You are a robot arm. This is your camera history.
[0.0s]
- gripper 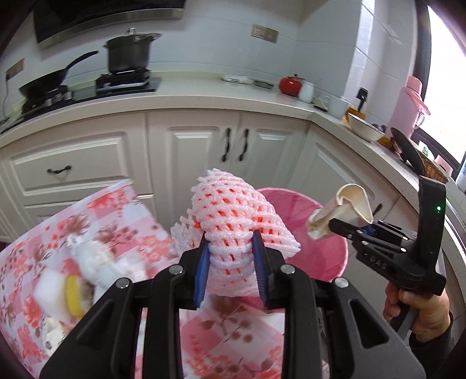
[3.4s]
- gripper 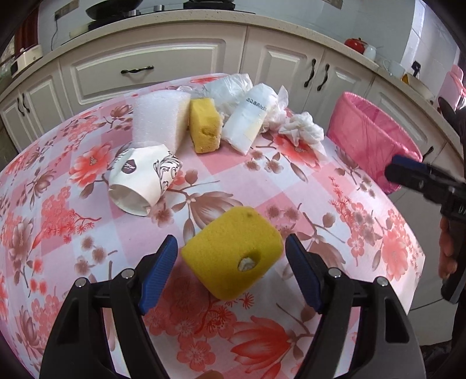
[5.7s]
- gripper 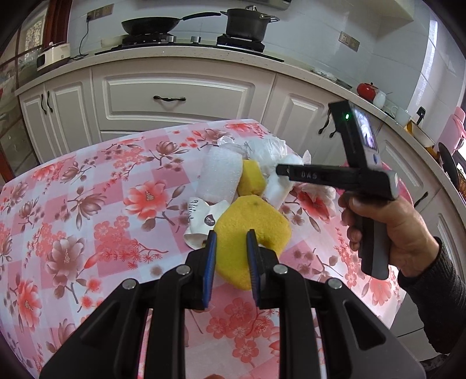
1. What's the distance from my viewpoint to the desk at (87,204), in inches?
I'd say 8.6 inches.
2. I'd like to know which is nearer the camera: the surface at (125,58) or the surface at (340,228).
That would be the surface at (340,228).
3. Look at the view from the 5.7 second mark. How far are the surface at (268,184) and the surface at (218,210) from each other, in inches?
4.5 inches
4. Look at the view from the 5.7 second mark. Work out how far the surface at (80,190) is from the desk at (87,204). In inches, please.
It comes to 1.6 inches.
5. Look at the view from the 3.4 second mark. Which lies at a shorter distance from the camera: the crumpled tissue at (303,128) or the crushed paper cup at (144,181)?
Looks like the crushed paper cup.
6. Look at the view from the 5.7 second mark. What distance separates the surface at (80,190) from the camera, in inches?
Roughly 9.1 inches from the viewpoint.
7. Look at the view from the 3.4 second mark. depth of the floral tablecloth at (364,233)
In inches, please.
Somewhere near 6.9 inches.
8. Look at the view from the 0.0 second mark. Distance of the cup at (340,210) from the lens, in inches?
7.8 inches, roughly.
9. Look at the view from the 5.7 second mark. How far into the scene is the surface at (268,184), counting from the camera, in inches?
Approximately 11.3 inches.
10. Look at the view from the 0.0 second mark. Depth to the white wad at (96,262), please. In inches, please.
7.5 inches.
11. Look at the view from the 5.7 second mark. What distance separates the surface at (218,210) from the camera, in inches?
Somewhere near 8.1 inches.
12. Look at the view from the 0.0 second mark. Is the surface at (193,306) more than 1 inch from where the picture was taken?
Yes.
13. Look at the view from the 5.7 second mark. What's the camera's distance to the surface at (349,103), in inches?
The depth is 5.9 inches.
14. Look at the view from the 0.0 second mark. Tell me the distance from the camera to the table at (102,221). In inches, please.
I'd estimate 12.3 inches.
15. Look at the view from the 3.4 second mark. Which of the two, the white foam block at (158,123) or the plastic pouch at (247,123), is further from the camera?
My answer is the plastic pouch.
